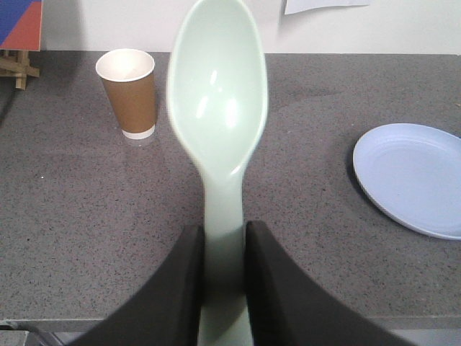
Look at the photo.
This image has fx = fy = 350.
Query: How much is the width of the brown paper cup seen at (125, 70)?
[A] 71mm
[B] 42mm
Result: [A] 71mm
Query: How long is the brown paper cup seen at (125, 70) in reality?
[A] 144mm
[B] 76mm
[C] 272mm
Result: [A] 144mm
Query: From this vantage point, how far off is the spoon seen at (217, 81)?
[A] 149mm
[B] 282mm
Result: [A] 149mm
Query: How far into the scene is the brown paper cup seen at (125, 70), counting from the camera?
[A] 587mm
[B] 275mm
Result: [A] 587mm
